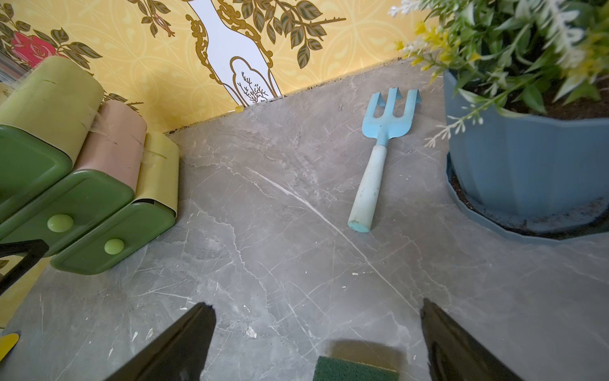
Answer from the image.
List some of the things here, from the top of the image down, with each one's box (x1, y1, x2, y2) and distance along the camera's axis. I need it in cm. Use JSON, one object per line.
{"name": "green leafy plant", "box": [233, 0, 346, 69], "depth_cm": 38.9}
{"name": "blue plant pot", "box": [444, 71, 609, 217], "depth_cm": 13.8}
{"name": "blue garden hand fork", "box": [348, 88, 421, 232], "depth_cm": 27.9}
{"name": "yellow plastic object", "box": [134, 132, 179, 216], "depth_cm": 38.2}
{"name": "green drawer box", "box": [51, 200, 175, 275], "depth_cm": 35.0}
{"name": "yellow plastic object", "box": [104, 238, 125, 255], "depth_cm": 35.1}

